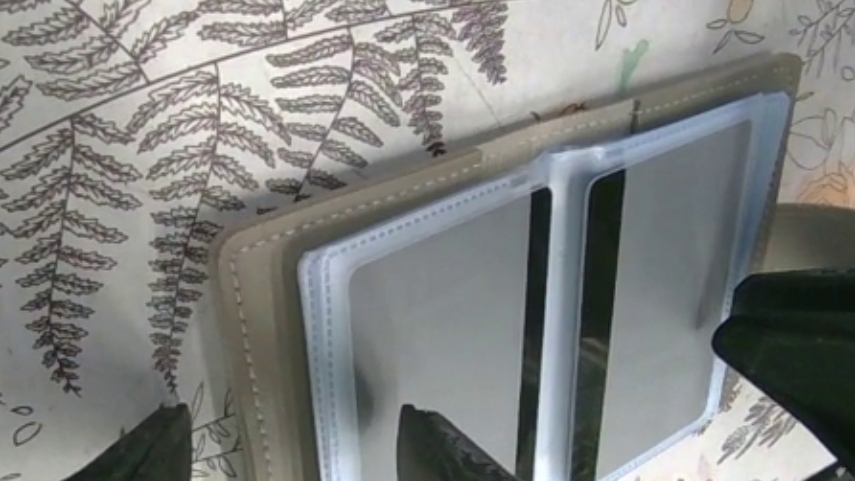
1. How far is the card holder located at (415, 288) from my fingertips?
Approximately 3.4 cm
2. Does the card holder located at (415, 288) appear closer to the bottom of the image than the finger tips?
No
